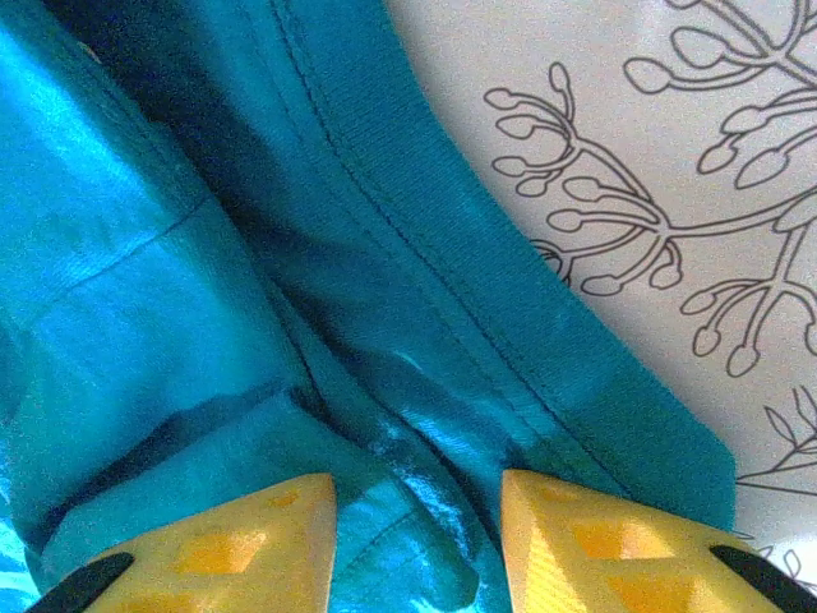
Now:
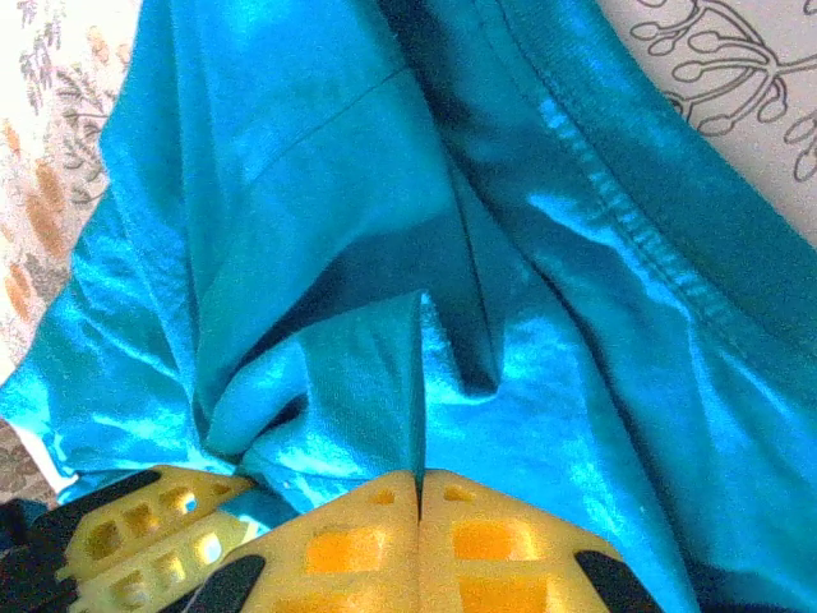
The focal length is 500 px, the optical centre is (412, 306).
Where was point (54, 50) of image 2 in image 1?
out of view
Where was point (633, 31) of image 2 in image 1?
[495, 164]
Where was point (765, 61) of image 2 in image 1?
[655, 221]
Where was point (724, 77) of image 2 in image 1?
[608, 232]
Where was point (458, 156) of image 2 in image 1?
[297, 294]
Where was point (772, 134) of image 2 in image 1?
[666, 302]
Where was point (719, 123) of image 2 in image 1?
[605, 282]
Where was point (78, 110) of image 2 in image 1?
out of view
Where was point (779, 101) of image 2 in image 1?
[673, 268]
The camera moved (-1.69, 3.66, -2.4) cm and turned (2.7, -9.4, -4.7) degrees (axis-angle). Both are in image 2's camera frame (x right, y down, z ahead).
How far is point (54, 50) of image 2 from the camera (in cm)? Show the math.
In image 1: out of view, so can't triangulate
Depth by eye ≈ 21.9 cm
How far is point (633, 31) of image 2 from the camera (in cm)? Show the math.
In image 1: (495, 164)
Lens distortion: small
Without the rotation = (495, 164) rotated by (-2.7, 9.4, 4.7) degrees = (592, 194)
Parallax in y = 194 − 31 = 163 px
Pixels from centre = 194 − 306 = -112 px
Depth = (focal length × move down − pixels from centre × move ahead) / parallax = (500 × 3.66 − (-112) × (-2.4)) / 163 = (1830 − 268.8) / 163 = 1561.2 / 163 = 9.6 cm
